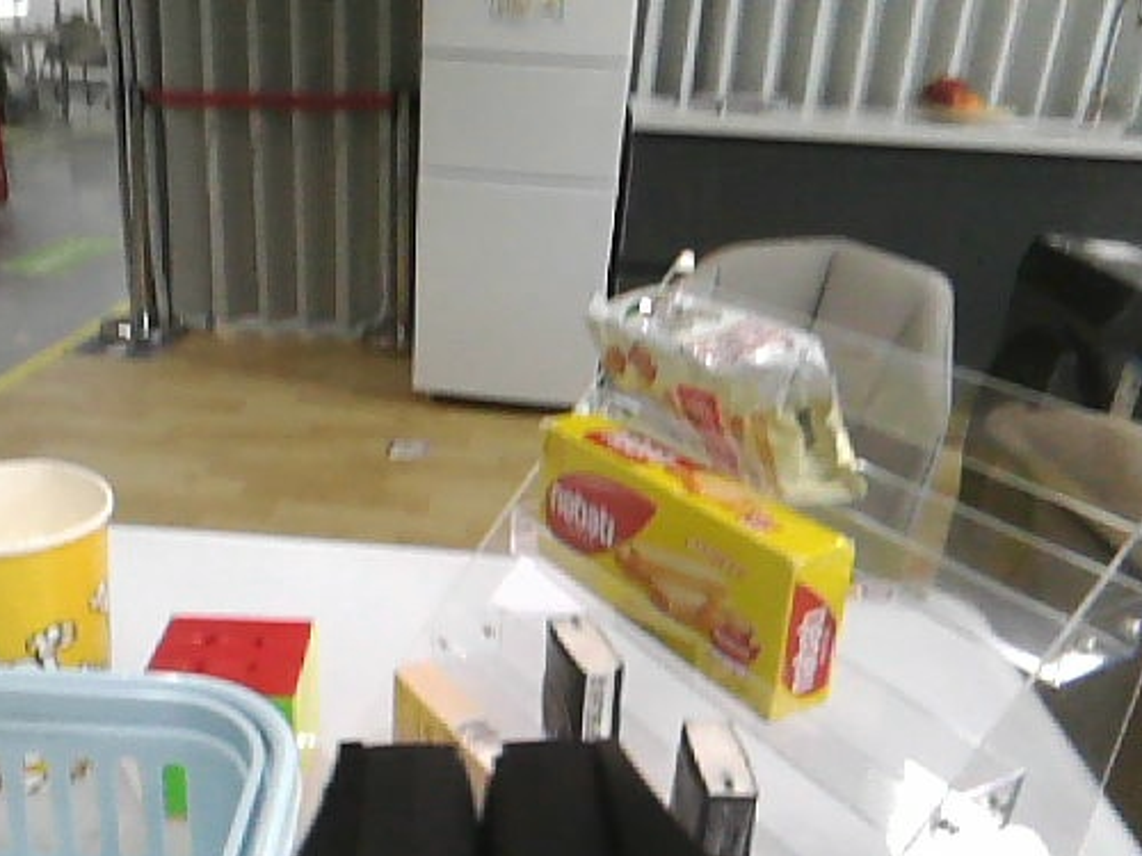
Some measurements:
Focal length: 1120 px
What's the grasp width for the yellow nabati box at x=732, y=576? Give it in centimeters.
8.8
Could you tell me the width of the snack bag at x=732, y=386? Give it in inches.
3.0
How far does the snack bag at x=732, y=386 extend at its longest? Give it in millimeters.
143
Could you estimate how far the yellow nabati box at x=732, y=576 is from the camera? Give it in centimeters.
51.9
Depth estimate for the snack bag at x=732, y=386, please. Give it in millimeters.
532
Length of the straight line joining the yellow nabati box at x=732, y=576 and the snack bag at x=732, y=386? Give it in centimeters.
9.0
